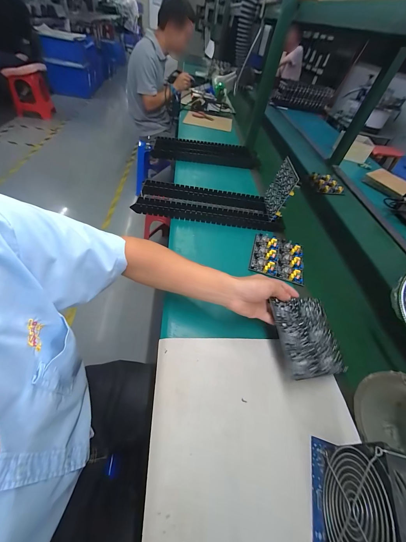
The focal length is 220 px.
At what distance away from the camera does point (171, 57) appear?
1416 mm

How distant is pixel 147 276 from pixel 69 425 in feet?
0.85

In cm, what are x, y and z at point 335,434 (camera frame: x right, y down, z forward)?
(20.3, 24.9, 34.0)

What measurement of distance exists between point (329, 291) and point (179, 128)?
1083 millimetres

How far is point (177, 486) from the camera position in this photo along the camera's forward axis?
28.4cm

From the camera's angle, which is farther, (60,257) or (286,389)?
(286,389)

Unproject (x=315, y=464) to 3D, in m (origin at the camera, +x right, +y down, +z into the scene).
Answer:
(0.160, 0.273, 0.315)

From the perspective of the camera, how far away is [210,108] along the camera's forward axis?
4.170 feet

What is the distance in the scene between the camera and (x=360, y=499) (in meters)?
0.24

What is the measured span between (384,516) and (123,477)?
1.580 ft

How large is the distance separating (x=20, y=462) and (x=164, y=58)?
193.4cm

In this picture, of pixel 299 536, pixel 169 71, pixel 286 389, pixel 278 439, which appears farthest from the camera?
pixel 169 71

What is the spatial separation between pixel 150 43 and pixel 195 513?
195.3 centimetres

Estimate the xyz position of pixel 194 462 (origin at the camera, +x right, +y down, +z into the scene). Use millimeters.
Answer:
(-11, 260, 301)

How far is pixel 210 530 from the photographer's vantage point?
0.26 meters

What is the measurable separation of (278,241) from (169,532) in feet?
1.86

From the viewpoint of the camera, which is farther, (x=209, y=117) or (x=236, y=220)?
(x=209, y=117)

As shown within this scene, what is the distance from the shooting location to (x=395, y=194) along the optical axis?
86.4cm

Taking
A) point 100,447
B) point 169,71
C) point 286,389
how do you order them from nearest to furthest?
point 286,389 → point 100,447 → point 169,71

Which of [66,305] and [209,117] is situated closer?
[66,305]

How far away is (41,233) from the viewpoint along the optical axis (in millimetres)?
266

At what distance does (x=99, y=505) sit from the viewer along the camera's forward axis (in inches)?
17.34

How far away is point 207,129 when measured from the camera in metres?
1.17
